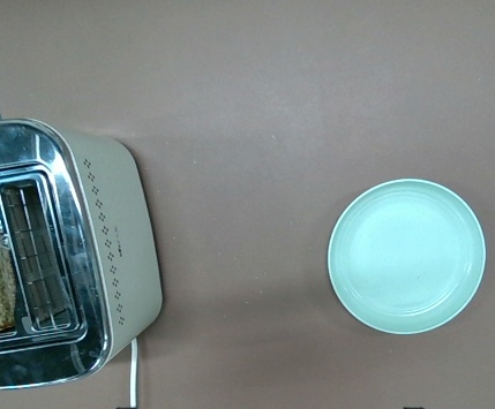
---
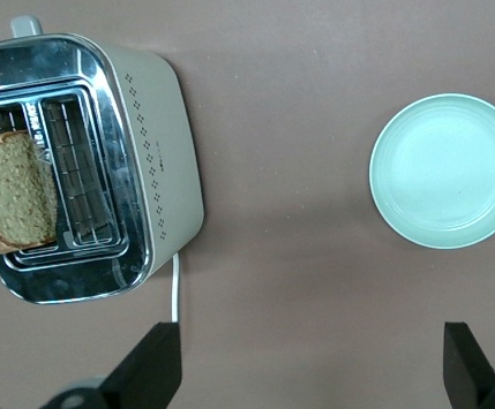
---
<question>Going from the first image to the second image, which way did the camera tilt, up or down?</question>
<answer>Down</answer>
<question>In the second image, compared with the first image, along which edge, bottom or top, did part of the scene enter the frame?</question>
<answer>Bottom</answer>
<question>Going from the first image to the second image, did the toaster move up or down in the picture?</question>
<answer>Up</answer>
